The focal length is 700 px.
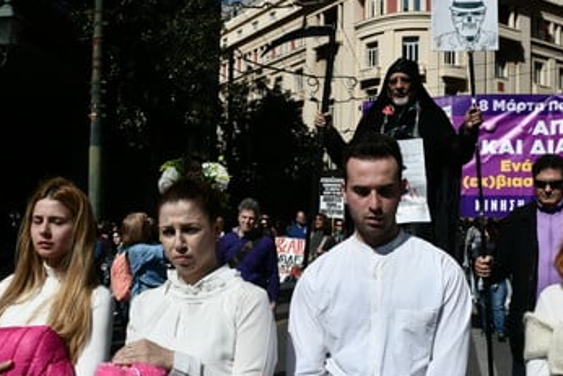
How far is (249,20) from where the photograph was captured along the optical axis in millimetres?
64307

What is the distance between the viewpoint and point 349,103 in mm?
53441

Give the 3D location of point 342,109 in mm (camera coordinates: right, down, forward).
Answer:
(4776, -6064, 54612)

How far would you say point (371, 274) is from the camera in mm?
2455

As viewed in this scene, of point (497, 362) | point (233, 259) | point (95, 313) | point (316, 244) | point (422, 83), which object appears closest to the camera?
point (95, 313)

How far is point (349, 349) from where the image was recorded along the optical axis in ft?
7.91

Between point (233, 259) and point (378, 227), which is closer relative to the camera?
point (378, 227)

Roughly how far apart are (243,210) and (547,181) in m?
3.38

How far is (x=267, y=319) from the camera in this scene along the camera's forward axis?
2.37 meters

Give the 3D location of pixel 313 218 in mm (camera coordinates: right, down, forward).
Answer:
(233, 225, 5084)

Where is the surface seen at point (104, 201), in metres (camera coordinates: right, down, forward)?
(-5.42, 0.41, 22.00)

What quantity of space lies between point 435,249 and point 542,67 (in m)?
55.5

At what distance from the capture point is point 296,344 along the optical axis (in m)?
2.50

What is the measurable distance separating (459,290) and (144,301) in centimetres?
113

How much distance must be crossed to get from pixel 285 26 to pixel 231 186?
34797 millimetres

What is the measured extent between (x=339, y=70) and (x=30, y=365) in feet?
172

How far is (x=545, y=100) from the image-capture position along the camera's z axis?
8.68 m

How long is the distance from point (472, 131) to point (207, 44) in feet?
34.7

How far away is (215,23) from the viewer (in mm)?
14517

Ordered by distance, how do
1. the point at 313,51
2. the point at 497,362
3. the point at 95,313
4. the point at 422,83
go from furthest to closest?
the point at 313,51, the point at 497,362, the point at 422,83, the point at 95,313

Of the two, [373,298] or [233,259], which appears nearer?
[373,298]

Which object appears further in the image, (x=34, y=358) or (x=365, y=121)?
(x=365, y=121)

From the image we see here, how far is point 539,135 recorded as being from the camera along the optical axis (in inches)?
342
